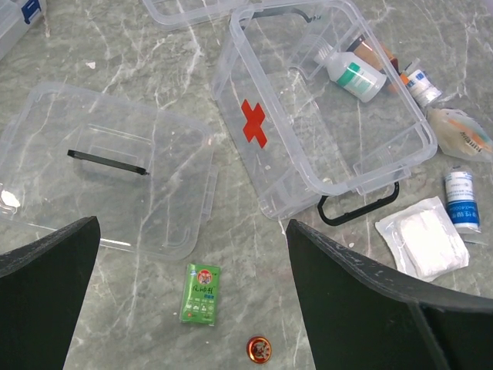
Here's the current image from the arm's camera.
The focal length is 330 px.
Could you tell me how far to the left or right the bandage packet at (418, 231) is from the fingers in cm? right: 28.0cm
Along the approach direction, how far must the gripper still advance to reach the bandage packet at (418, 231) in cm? approximately 14.7cm
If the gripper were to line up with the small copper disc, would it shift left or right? right
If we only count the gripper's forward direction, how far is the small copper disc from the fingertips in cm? approximately 0.8cm
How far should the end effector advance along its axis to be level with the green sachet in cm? approximately 5.7cm
